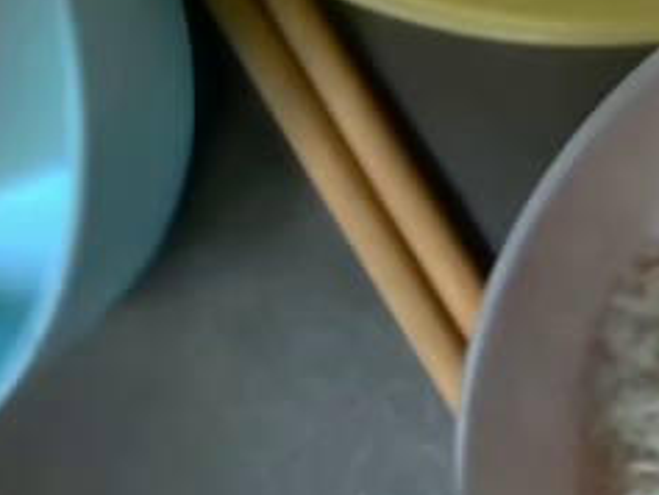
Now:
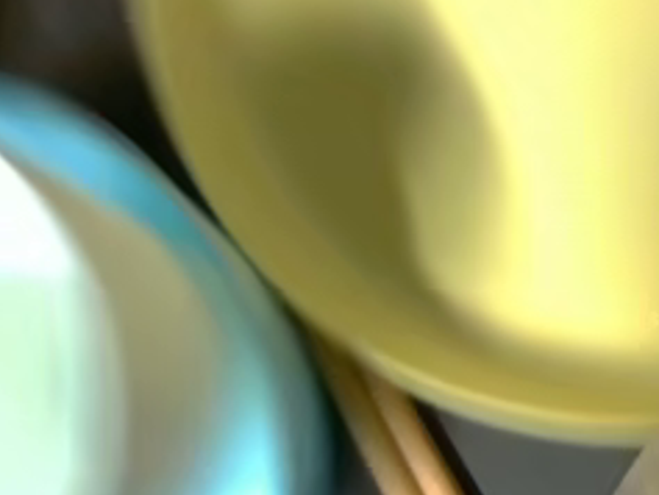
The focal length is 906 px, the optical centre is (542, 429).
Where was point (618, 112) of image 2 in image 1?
out of view
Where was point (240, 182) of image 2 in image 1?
out of view
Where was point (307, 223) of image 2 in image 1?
out of view
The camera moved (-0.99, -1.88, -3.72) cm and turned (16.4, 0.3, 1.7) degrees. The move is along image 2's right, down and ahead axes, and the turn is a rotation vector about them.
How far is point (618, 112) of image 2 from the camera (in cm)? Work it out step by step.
Same point in image 1: out of view, so can't triangulate
Depth by eye ≈ 17.3 cm
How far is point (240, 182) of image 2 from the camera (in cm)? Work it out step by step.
Same point in image 1: out of view, so can't triangulate
Depth by eye ≈ 17.0 cm
